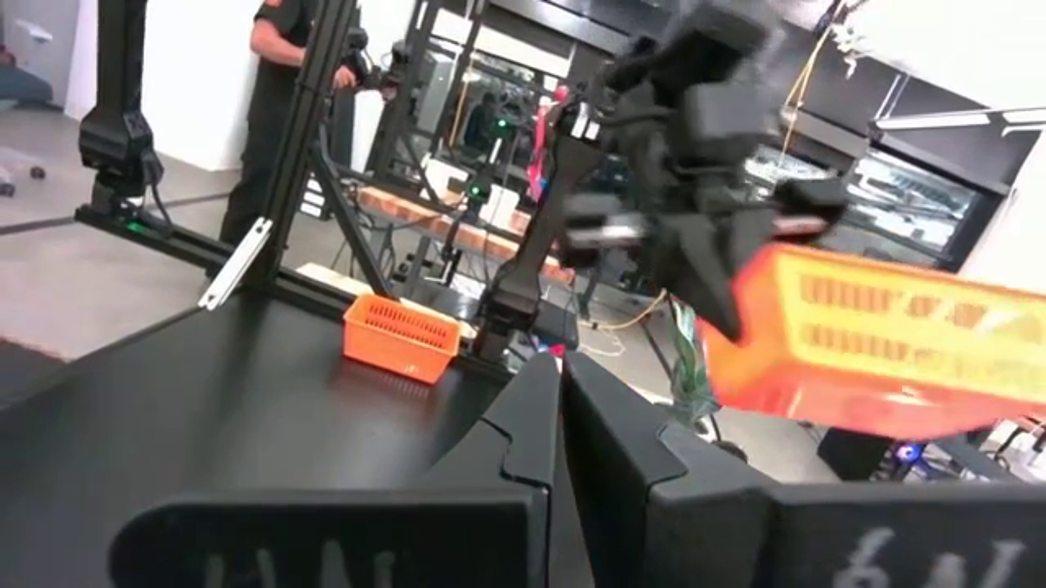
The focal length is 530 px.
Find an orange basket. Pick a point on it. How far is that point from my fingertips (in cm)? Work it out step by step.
Where the fingertips would meet: pixel (572, 380), depth: about 10.9 cm
Orange basket: pixel (404, 340), depth: about 68.5 cm
Forward = object depth - fingertip depth = 68.5 - 10.9 = 57.6 cm
Right of the fingertips: about -16.1 cm
Down from the fingertips: about 4.7 cm
Distance = sqrt(forward^2 + right^2 + down^2) = sqrt(57.6^2 + (-16.1)^2 + 4.7^2) = 60.0 cm
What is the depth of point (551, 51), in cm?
395.3
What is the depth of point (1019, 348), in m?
0.23
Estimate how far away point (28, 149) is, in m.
3.17
